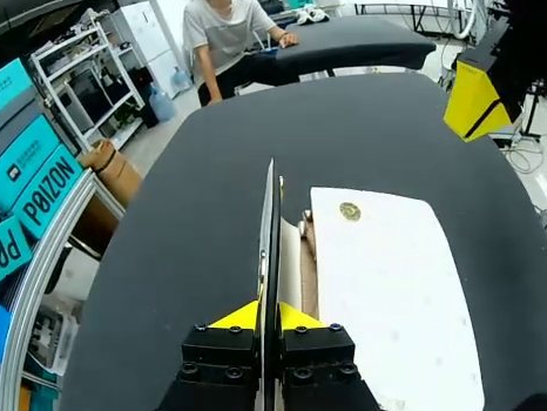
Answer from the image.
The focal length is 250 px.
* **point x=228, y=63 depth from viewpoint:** 1.274m
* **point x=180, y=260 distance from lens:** 0.313m
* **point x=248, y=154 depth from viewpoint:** 0.432m
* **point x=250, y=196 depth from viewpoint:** 0.356m
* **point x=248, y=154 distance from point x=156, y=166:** 0.237m
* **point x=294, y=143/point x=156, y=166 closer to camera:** point x=294, y=143
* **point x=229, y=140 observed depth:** 0.489m
